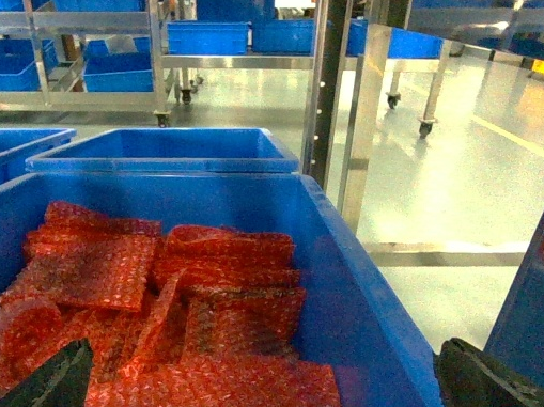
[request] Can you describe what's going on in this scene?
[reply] A large blue container holding shiny red bubble-wrap bags fills the foreground, with dark gripper tips showing at the bottom corners. Behind it are metal racks on wheels holding more blue containers. The floor is pale and glossy, with a yellow line on the right.
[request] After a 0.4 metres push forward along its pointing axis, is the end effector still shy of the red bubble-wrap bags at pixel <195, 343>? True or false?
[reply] false
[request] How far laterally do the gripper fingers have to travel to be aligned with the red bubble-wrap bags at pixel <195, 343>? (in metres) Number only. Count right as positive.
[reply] -0.034
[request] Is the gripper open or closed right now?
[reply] The gripper is open, with its two tips wide apart.
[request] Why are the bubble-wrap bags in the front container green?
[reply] They aren't green; the bubble-wrap bags in the front container are red.
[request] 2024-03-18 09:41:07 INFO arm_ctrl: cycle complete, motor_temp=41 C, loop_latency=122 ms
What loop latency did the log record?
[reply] 122 ms
